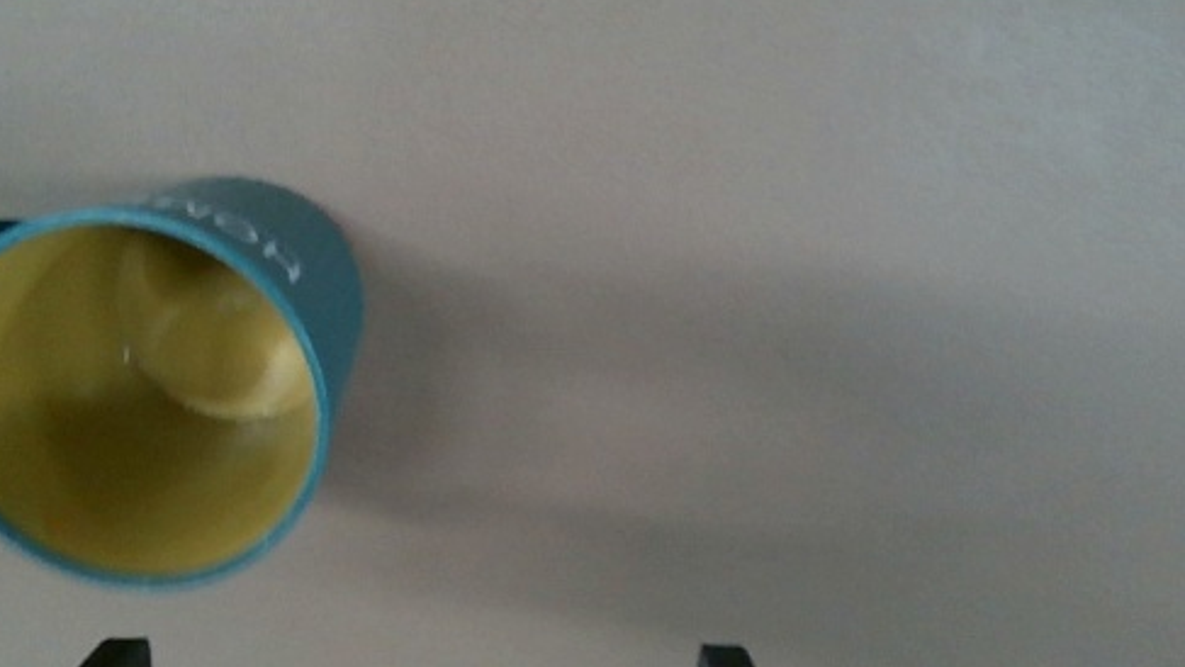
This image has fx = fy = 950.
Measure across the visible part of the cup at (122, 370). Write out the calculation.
Real size ≈ 8.2 cm
Edges: (89, 207), (166, 582)
Apparent size = sqrt((166 - 89)^2 + (582 - 207)^2) = 383 px
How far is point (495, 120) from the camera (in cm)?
27.0
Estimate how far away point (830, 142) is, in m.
0.273
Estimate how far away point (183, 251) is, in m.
0.274
